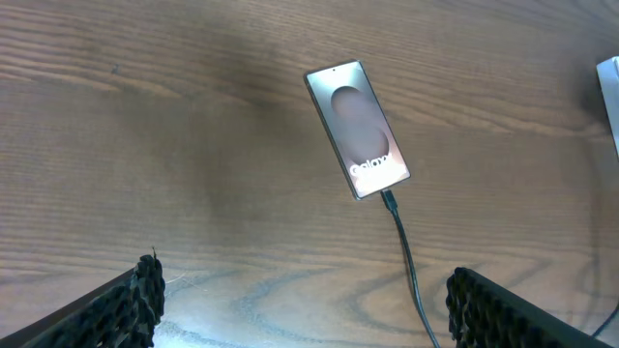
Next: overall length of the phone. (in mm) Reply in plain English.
About 161 mm.
